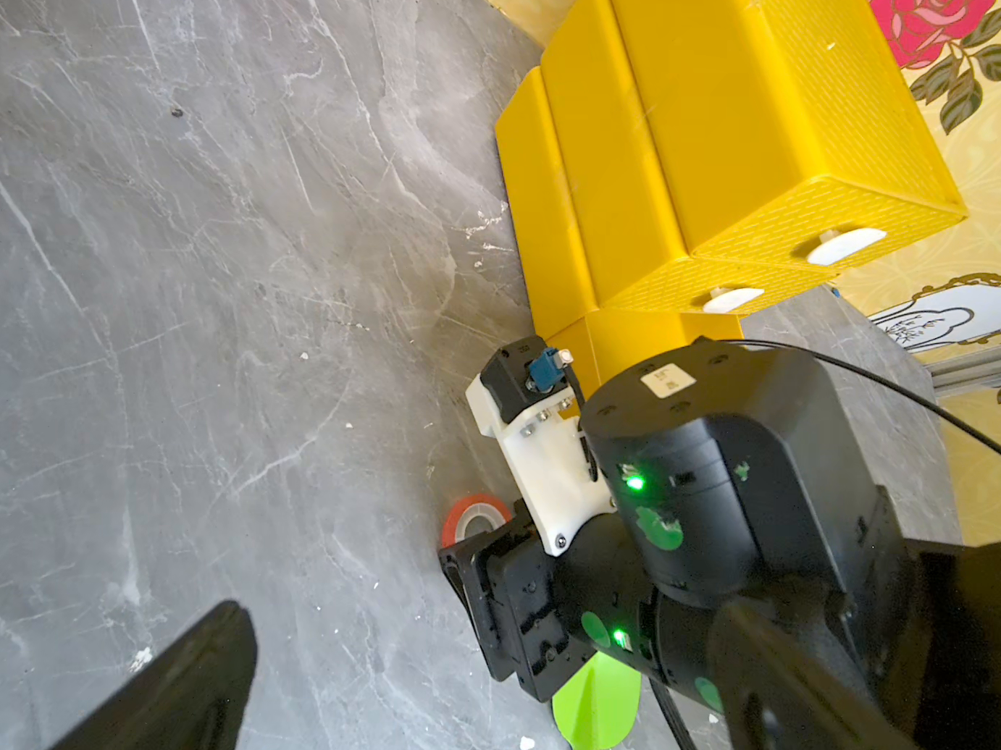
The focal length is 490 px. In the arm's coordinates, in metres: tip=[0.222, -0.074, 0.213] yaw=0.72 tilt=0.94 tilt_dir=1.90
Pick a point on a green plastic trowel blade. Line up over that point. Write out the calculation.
Green plastic trowel blade: pixel (595, 701)
Where the gripper would land: (298, 586)
Gap right in the picture ≈ 0.202 m
Gap up in the picture ≈ -0.072 m
Picture right, in the arm's axes = (cos(yaw), sin(yaw)) = (cos(0.72), sin(0.72)) = (0.752, 0.659)
Picture up, in the arm's axes = (-sin(yaw), cos(yaw)) = (-0.659, 0.752)
Move = gap right × picture right + gap up × picture up = 0.202 × (0.752, 0.659) + (-0.072) × (-0.659, 0.752) = (0.199, 0.079) m
Target = tip + move = (0.222, -0.074) + (0.199, 0.079) = (0.421, 0.005) m
Length of the move = √(0.199² + 0.079²) = 0.214 m
Lined up already (within 0.02 m)? 0.214 ≥ 0.02, so no
